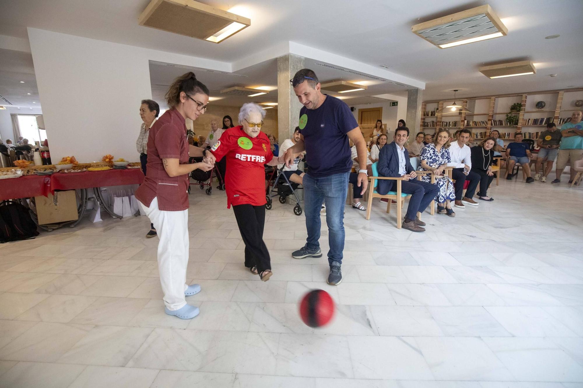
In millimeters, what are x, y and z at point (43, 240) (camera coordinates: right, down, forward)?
(-3167, 596, 3438)

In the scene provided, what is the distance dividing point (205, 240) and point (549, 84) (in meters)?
11.8

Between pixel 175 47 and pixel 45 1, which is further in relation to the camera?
pixel 175 47

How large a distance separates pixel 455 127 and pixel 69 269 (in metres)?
13.8

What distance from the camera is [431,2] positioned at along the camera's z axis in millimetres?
3576

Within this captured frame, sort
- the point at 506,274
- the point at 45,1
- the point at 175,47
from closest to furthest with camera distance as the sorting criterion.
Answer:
the point at 506,274, the point at 45,1, the point at 175,47

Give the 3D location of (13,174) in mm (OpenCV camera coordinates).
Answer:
(-3399, -235, 3283)

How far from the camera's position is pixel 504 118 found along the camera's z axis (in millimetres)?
11039

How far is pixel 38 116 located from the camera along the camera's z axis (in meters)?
6.40

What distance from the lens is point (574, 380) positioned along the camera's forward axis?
1404 millimetres

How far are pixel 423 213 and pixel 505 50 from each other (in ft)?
13.2

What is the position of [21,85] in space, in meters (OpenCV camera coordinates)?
(-8.42, -3.39, 8.38)

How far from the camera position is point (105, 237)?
3508 millimetres

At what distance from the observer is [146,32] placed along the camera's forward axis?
14.5 ft

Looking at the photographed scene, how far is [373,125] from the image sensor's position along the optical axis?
45.9 feet

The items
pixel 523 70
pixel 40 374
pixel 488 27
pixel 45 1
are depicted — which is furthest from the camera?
pixel 523 70

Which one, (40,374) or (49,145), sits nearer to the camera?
(40,374)

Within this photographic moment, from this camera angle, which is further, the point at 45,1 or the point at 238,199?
the point at 45,1

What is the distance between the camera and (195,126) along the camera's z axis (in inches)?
490

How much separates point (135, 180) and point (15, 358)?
116 inches

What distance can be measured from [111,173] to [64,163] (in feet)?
2.81

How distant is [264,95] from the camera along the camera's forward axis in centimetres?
1043

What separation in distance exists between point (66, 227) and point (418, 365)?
15.4 ft
